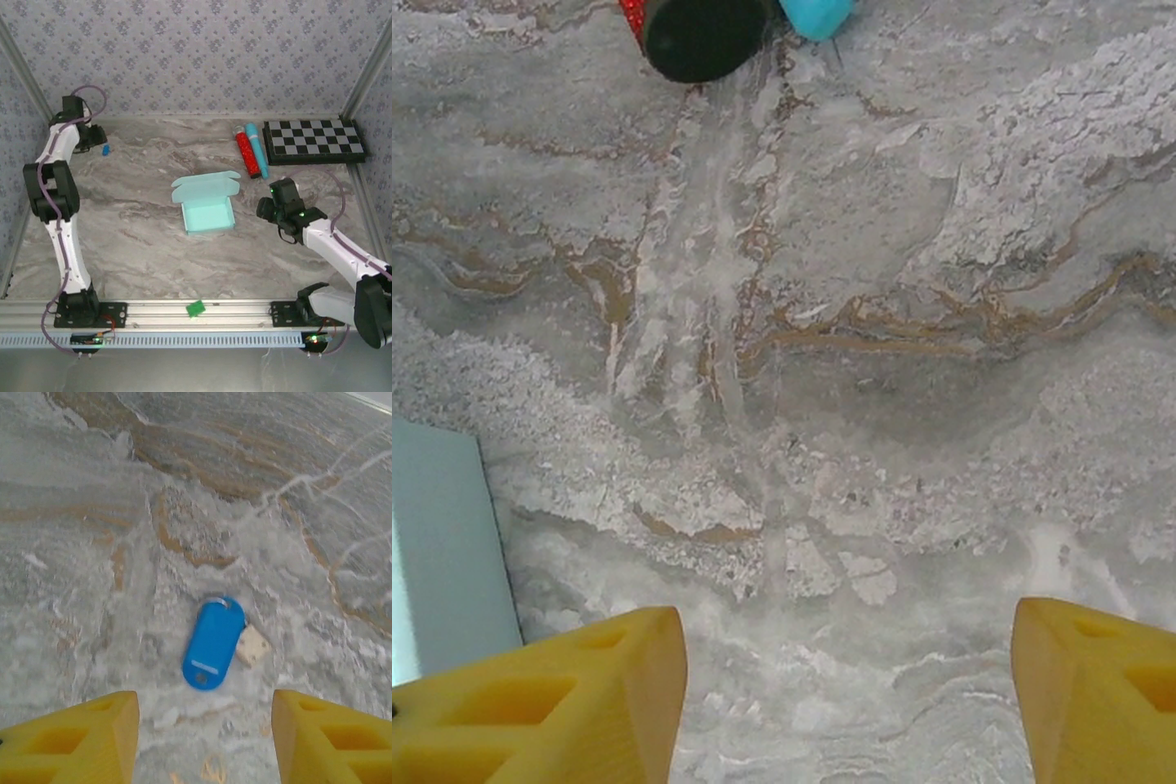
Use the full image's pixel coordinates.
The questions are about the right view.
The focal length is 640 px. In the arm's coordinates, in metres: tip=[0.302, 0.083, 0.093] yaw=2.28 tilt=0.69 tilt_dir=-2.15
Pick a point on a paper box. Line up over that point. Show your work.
Paper box: at (399, 556)
Going straight down, the gripper lands at: (916, 587)
Error right in the picture: about -0.120 m
Error up in the picture: about 0.011 m
Picture right, in the arm's axes = (cos(yaw), sin(yaw)) = (cos(2.28), sin(2.28)) = (-0.651, 0.759)
Picture up, in the arm's axes = (-sin(yaw), cos(yaw)) = (-0.759, -0.651)
Move = error right * picture right + error up * picture up = -0.120 * (-0.651, 0.759) + 0.011 * (-0.759, -0.651) = (0.070, -0.098) m
Target = tip + move = (0.302, 0.083) + (0.070, -0.098) = (0.372, -0.015) m
Distance to move = sqrt(0.070^2 + (-0.098)^2) = 0.120 m
Lined up before moving (within 0.02 m)? 0.120 >= 0.02, so no
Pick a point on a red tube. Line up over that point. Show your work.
Red tube: at (706, 33)
Going straight down, the gripper lands at: (916, 587)
Error right in the picture: about -0.050 m
Error up in the picture: about 0.158 m
Picture right, in the arm's axes = (cos(yaw), sin(yaw)) = (cos(2.28), sin(2.28)) = (-0.651, 0.759)
Picture up, in the arm's axes = (-sin(yaw), cos(yaw)) = (-0.759, -0.651)
Move = error right * picture right + error up * picture up = -0.050 * (-0.651, 0.759) + 0.158 * (-0.759, -0.651) = (-0.087, -0.141) m
Target = tip + move = (0.302, 0.083) + (-0.087, -0.141) = (0.215, -0.058) m
Distance to move = sqrt((-0.087)^2 + (-0.141)^2) = 0.166 m
Lined up before moving (within 0.02 m)? 0.166 >= 0.02, so no
